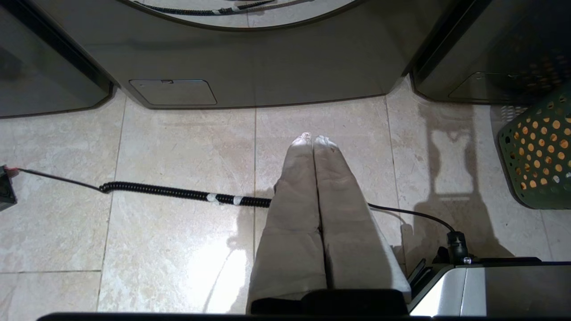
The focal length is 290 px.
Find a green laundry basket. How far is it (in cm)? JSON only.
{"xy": [534, 137], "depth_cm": 58.1}
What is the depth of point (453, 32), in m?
0.550
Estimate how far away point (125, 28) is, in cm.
43.9
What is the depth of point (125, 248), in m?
0.643
